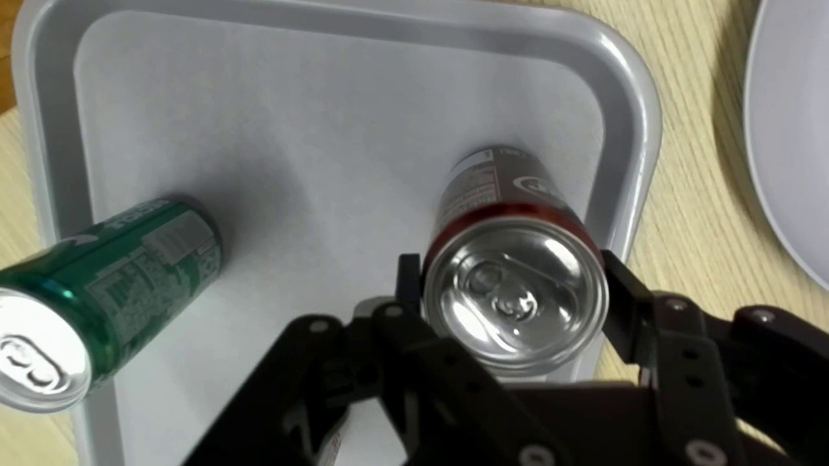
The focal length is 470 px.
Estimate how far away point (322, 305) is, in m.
0.259
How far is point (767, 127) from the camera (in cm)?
19.9
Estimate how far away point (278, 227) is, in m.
0.246
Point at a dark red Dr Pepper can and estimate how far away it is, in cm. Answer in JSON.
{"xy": [499, 187], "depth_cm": 15.6}
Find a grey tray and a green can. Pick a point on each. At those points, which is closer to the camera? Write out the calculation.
Grey tray: at (291, 116), depth: about 22.7 cm
Green can: at (155, 259), depth: about 18.9 cm
Comparison: 18.9 < 22.7
Answer: green can
